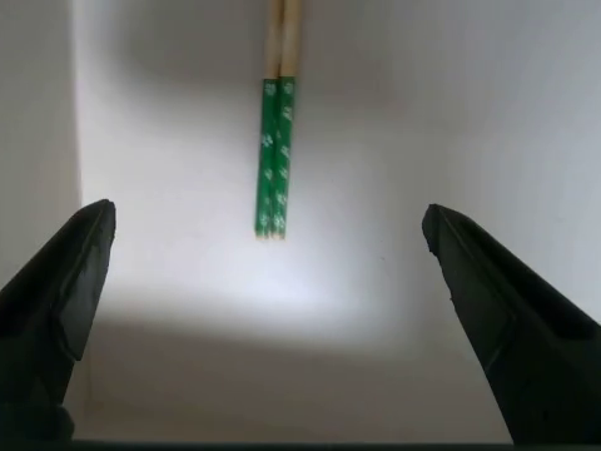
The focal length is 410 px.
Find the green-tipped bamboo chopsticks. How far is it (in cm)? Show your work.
Location: (277, 125)
Endpoints: (262, 118), (292, 120)
Size in the image = sqrt((292 - 262)**2 + (120 - 118)**2) = 30 px
Real size ~ 1.5 cm
Distance from the camera = focal length * real size / size in the image = 410 * 1.5 / 30 = 20.5 cm
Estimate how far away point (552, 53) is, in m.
0.180
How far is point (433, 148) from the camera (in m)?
0.198
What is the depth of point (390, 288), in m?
0.217
